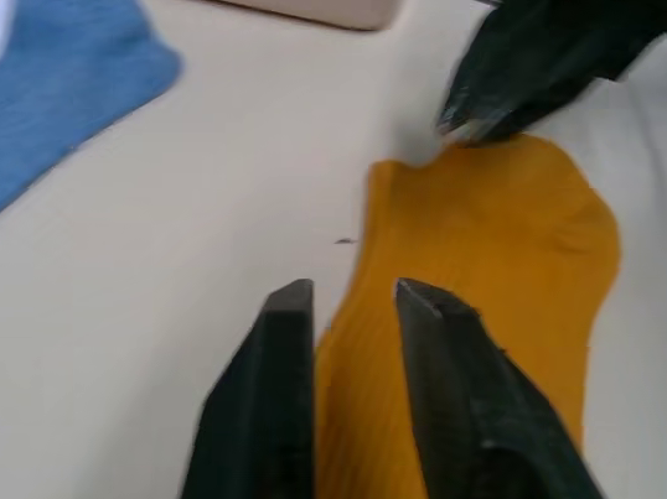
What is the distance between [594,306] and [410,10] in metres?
0.26

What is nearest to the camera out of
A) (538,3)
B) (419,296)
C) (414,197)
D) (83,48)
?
(419,296)

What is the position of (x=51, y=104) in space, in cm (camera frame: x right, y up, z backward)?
(-13.5, 6.9, -22.5)

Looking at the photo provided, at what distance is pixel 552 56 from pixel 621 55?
0.03 metres

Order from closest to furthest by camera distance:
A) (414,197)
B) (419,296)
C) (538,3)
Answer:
(419,296) → (538,3) → (414,197)

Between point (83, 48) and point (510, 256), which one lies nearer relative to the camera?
point (510, 256)

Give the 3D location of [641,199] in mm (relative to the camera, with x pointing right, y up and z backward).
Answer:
(141, 23, -229)

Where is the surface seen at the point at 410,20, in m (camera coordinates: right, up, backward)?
(0.053, 0.157, -0.336)

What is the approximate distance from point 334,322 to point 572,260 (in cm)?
9.7

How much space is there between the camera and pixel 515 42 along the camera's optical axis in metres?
0.15

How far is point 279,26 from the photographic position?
0.32 m

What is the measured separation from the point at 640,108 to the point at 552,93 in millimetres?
182

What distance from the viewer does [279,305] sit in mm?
83

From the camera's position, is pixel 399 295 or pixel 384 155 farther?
pixel 384 155

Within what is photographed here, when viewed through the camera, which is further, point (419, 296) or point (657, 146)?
point (657, 146)

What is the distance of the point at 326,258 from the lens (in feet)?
0.61

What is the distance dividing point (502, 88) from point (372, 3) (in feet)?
0.64

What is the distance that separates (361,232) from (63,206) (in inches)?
4.84

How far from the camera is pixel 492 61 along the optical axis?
146 mm

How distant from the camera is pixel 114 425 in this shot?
0.14 m

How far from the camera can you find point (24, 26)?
0.823 ft

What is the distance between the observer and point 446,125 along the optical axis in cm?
14.3

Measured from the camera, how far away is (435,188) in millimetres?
208
